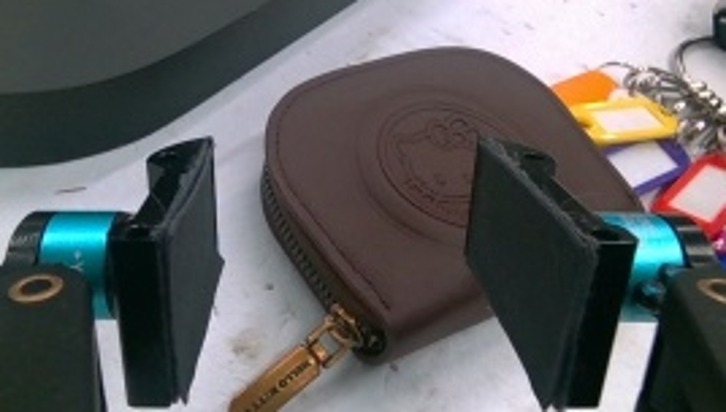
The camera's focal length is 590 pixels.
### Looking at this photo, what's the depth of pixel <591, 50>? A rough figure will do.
Approximately 29 centimetres

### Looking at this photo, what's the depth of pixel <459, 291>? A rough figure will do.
Approximately 15 centimetres

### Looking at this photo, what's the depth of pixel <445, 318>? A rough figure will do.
Approximately 15 centimetres

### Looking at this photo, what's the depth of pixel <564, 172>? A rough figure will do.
Approximately 19 centimetres

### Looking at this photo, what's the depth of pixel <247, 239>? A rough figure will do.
Approximately 17 centimetres

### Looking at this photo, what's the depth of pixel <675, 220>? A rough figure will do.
Approximately 9 centimetres

